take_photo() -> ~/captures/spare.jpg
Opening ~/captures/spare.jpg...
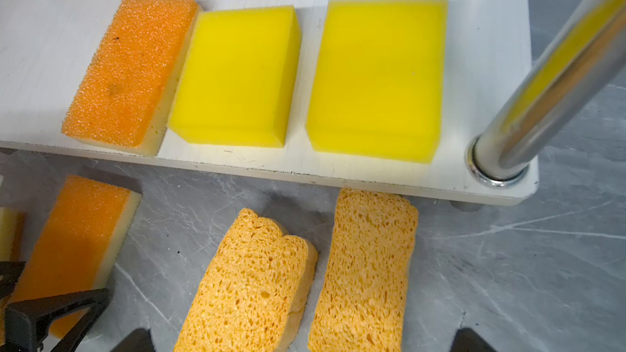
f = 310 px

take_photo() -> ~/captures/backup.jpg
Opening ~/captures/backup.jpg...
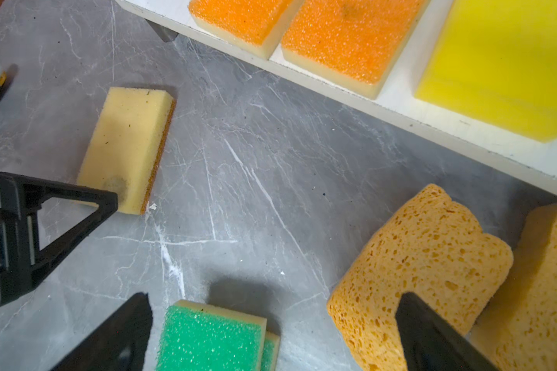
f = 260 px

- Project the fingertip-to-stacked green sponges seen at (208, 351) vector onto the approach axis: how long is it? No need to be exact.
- 4 centimeters in the pointing direction.
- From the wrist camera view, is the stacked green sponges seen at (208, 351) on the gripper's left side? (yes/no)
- yes
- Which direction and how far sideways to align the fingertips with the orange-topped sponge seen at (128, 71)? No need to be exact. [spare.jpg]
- Probably 12 centimeters to the left.
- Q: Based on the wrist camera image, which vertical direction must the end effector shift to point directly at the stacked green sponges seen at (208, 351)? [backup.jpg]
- That's a move down.
